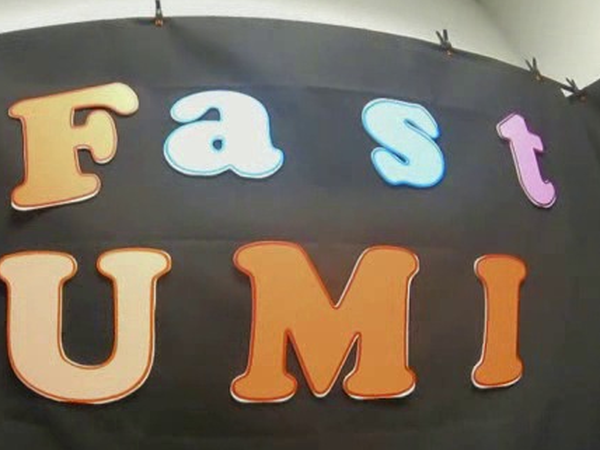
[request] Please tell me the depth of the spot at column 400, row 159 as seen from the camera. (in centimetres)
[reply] The spot at column 400, row 159 sits about 90.3 centimetres away.
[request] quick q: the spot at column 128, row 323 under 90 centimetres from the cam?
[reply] Yes.
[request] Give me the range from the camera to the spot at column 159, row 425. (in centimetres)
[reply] Looks like 61.4 centimetres.
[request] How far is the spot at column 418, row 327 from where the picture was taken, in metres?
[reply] Estimated at 0.787 metres.
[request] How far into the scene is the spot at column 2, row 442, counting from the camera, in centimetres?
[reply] Somewhere near 53.4 centimetres.
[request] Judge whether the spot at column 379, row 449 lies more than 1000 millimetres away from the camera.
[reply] No.
